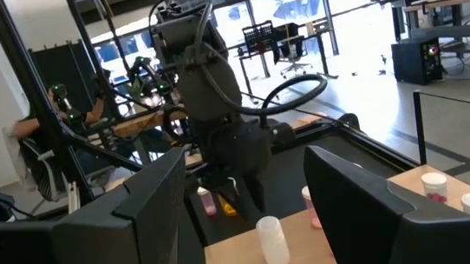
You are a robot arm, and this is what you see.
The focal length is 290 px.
Input: What's the move from fingertips to the pale round cap at (433, 179), per gripper axis? In metres, please.
Output: 0.250 meters right; 0.142 meters down; 0.208 meters forward
